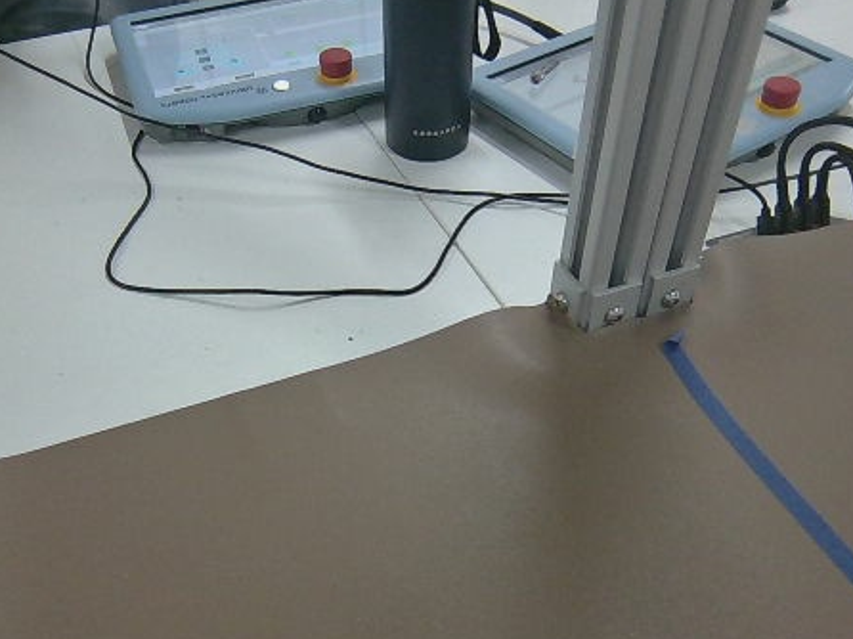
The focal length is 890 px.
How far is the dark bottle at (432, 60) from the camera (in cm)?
69.3
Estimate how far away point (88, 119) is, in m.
0.801
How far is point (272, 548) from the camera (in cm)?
35.7
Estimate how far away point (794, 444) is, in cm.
38.7
